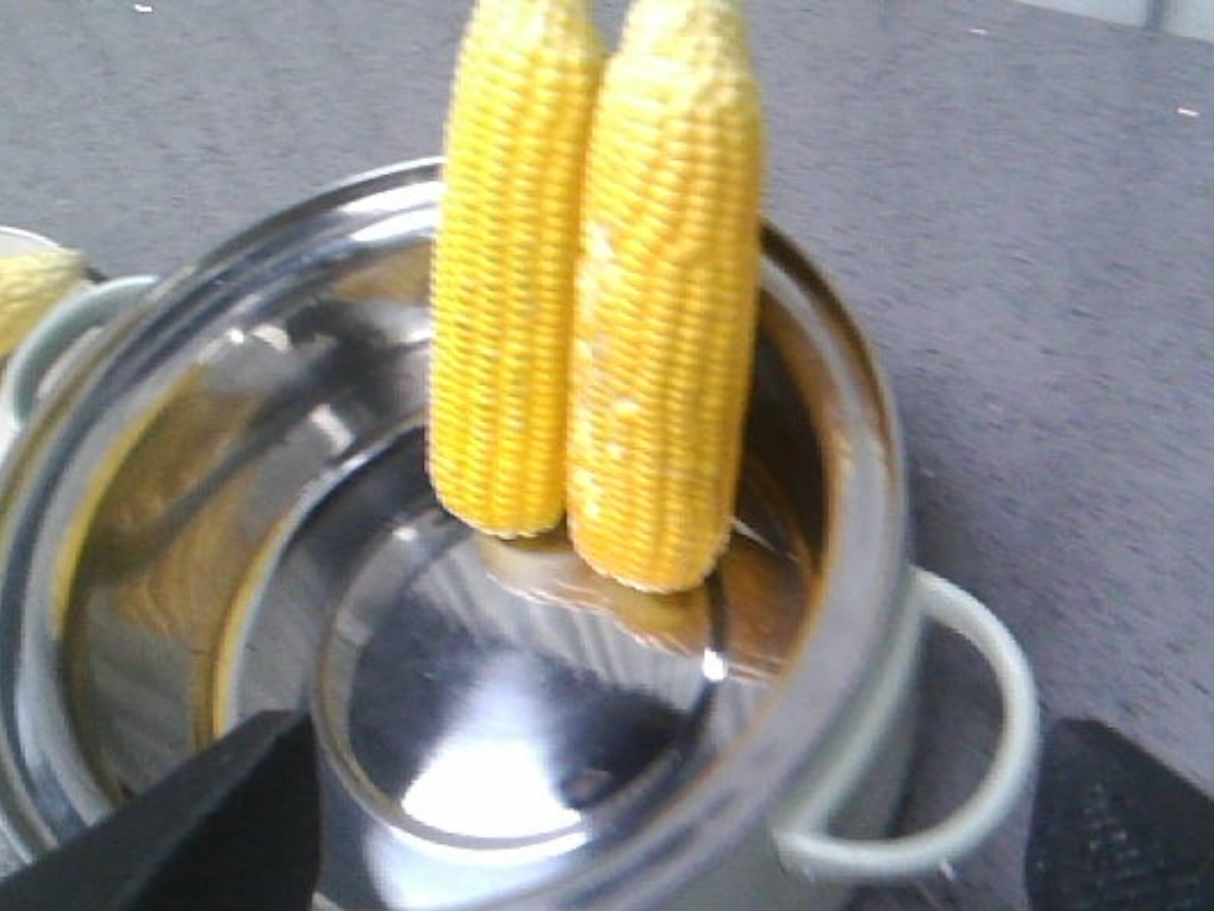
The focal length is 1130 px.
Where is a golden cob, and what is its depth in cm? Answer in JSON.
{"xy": [531, 63], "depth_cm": 27.7}
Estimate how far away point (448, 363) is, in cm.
32.0
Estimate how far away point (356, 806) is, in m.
0.331
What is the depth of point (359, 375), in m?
0.360
